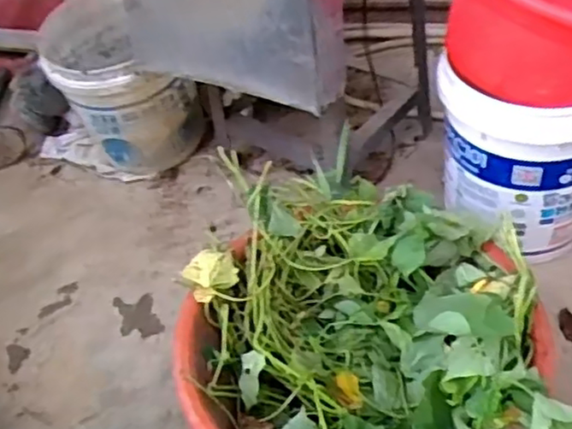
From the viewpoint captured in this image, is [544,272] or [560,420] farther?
[544,272]

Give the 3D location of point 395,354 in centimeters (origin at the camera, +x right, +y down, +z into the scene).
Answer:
(17.3, 22.1, 106.9)

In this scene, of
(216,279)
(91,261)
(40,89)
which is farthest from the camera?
(40,89)

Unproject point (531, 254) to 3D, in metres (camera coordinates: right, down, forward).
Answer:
(0.445, 0.072, 1.222)

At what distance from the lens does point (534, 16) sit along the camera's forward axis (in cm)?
91.5

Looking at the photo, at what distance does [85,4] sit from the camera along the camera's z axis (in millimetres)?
1471

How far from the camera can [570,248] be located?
4.198ft

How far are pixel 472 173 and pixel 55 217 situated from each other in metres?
0.949

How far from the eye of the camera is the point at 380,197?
1.054 m

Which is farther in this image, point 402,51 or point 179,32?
point 402,51

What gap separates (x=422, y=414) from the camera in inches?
31.34

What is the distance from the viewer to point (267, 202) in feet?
3.381

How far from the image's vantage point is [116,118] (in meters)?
1.457

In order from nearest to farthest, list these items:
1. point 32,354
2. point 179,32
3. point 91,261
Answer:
point 179,32
point 32,354
point 91,261

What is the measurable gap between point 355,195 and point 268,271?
0.190 meters

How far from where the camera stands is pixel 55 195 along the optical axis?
5.247 feet

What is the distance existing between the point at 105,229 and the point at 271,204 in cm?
63.7

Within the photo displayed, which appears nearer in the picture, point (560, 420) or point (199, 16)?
point (560, 420)

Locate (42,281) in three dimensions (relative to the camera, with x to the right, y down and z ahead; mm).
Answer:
(-485, 134, 1371)

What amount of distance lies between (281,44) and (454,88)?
283mm

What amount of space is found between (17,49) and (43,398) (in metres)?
1.178

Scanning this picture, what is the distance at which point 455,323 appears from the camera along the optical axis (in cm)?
71.4

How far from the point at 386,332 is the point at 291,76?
16.83 inches
